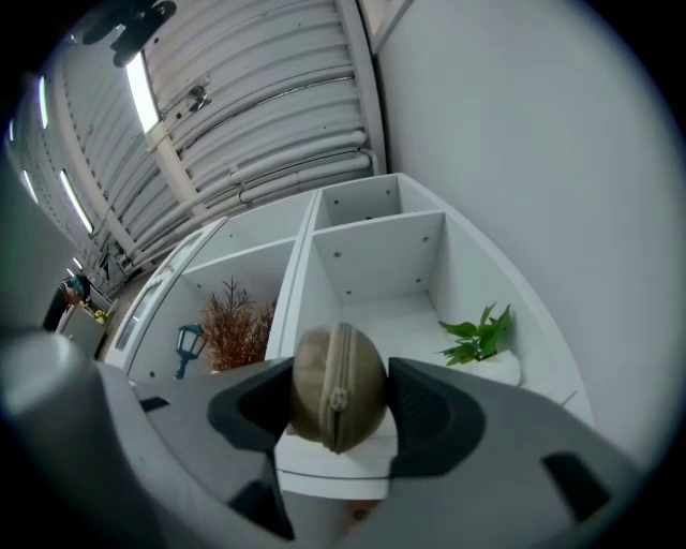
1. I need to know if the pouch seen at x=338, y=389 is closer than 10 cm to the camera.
Yep.
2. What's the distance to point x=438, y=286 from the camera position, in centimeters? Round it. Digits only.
35
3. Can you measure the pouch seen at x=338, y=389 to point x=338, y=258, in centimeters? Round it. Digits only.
29
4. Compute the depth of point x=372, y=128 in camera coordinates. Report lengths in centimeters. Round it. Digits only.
98
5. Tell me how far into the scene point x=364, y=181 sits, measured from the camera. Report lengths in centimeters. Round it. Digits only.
51
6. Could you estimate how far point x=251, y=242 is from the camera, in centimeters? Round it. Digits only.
64
